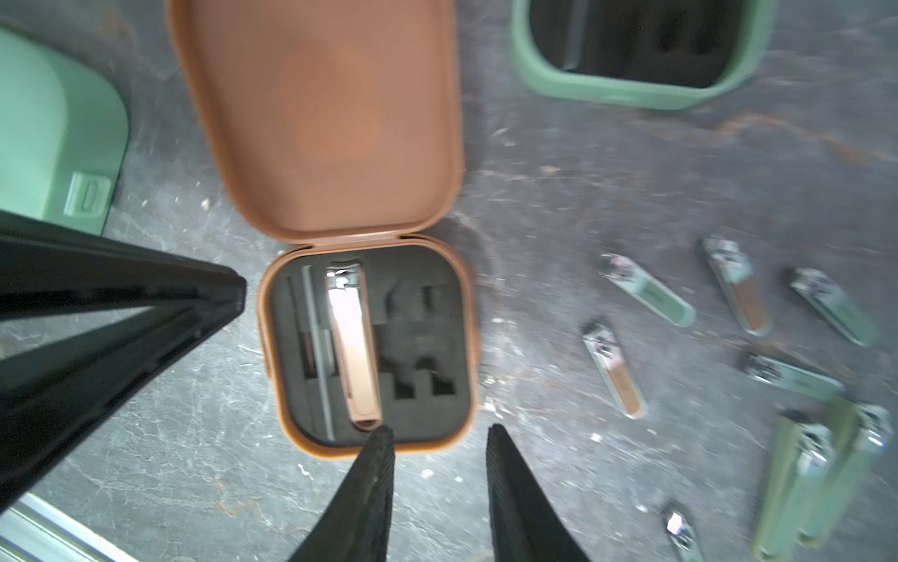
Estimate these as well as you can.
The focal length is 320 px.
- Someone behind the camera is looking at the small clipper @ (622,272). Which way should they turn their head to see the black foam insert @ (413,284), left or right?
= left
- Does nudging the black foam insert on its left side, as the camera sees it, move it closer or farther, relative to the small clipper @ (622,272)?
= closer
